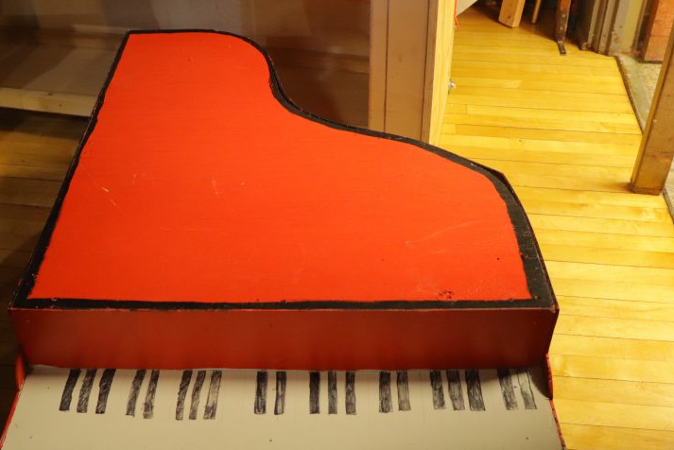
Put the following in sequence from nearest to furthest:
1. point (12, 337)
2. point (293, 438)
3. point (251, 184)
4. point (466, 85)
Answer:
point (293, 438)
point (251, 184)
point (12, 337)
point (466, 85)

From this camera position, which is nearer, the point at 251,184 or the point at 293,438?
the point at 293,438

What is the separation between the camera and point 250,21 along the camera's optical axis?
2.98 metres

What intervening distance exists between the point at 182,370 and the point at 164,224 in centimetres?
25

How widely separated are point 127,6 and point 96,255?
197 cm

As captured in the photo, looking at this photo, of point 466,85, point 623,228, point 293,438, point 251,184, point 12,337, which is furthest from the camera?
point 466,85

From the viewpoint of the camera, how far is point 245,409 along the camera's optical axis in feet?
4.12

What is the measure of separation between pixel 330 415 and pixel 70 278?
0.47 meters

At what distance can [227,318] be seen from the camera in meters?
1.22

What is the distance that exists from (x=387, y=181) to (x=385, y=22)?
763mm

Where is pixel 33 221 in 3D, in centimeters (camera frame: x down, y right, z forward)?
(-1, -95, 242)

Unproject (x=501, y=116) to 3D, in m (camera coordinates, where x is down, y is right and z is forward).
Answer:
(-0.40, 0.61, 2.97)

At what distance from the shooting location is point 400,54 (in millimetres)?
2112

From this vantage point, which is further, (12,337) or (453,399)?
(12,337)

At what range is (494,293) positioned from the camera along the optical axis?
48.8 inches

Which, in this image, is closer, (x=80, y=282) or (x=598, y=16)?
(x=80, y=282)

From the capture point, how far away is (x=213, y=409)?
49.3 inches

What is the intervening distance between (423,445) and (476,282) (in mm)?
265

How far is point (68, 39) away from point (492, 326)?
95.0 inches

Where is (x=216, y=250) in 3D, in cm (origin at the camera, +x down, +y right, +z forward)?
(4, -20, 130)

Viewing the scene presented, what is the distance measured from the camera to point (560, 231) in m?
2.40

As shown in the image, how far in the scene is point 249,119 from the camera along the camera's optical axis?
1627 mm

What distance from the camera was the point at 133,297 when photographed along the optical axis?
48.3 inches
